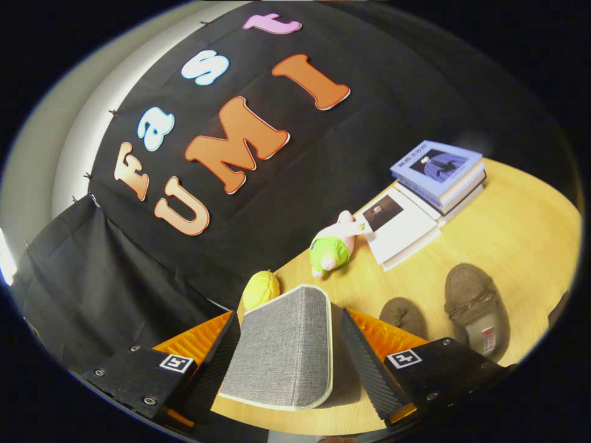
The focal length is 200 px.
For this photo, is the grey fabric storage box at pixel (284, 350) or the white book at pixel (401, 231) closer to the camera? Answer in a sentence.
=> The grey fabric storage box is nearer the lens.
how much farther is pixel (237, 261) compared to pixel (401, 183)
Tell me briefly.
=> Close to 0.416m.
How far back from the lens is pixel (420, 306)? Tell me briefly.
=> Estimated at 0.280m.
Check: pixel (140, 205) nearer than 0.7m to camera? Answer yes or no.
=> no
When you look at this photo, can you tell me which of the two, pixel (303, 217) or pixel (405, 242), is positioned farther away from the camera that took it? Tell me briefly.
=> Pixel (303, 217), I'd say.
